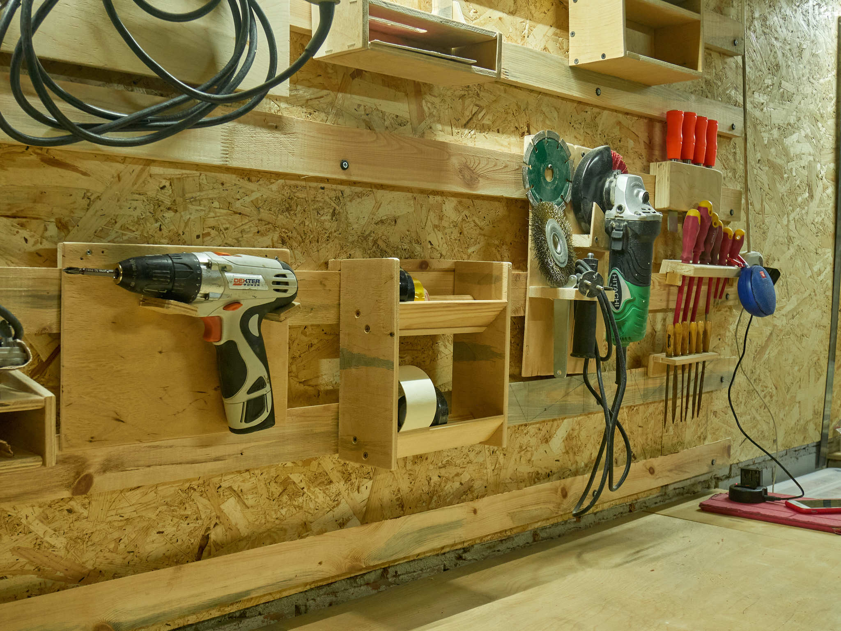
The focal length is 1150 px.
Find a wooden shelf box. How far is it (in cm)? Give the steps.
Position in the image: (431, 318)
Edges: (382, 467), (453, 262)
Size in pixels = √((453 - 382)² + (467 - 262)²) = 217 px
Actual size ≈ 25.7 cm
Distance = focal length · actual size / size in pixels = 1150 · 25.7 / 217 = 136.2 cm
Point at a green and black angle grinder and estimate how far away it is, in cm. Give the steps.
Position in the image: (621, 234)
Edges: (600, 147), (642, 337)
Size in pixels = √((642 - 600)² + (337 - 147)²) = 195 px
Actual size ≈ 27.3 cm
Distance = focal length · actual size / size in pixels = 1150 · 27.3 / 195 = 161.0 cm
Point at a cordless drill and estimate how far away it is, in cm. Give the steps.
Position in the image: (222, 316)
Edges: (171, 254), (272, 425)
Size in pixels = √((272 - 171)² + (425 - 254)²) = 199 px
Actual size ≈ 21.2 cm
Distance = focal length · actual size / size in pixels = 1150 · 21.2 / 199 = 122.5 cm
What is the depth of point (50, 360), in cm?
120.1
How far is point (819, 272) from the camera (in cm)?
217.1
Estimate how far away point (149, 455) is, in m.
1.245
